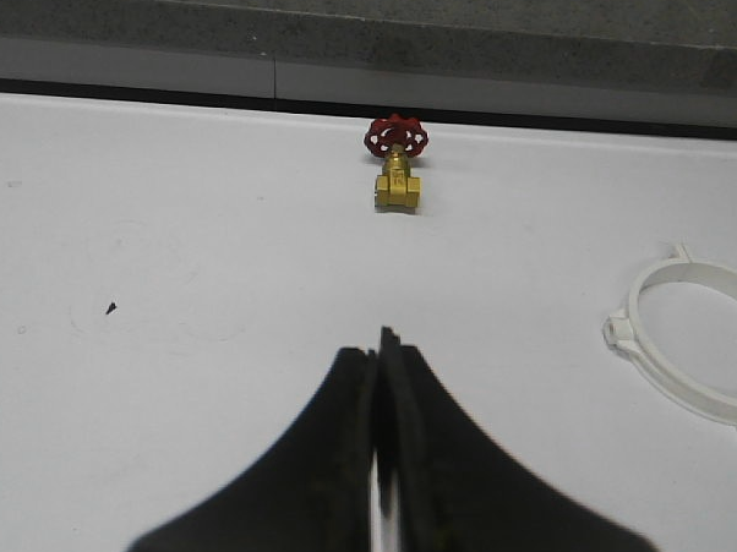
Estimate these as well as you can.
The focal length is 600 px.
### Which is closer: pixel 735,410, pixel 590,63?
pixel 735,410

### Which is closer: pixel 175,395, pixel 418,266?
pixel 175,395

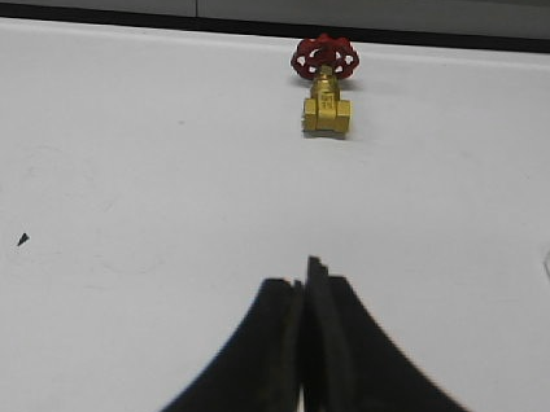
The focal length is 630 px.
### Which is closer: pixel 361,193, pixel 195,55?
pixel 361,193

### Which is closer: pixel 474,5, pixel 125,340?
pixel 125,340

